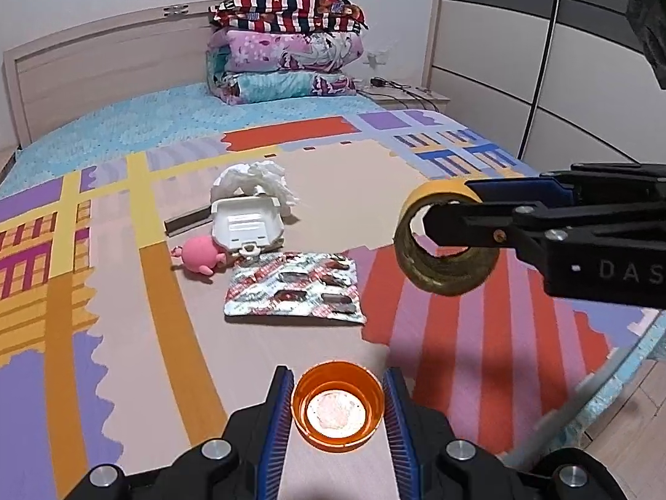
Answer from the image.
Should a gripper that must stay clear of the pink toy avoid moving right from the orange bottle cap at (338, 406), as seen by the camera? Return JSON. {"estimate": "no"}
In a mirrored, selfie-style preview of this shot, which way from the orange bottle cap at (338, 406) is the pink toy: right or left? Return JSON. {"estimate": "right"}
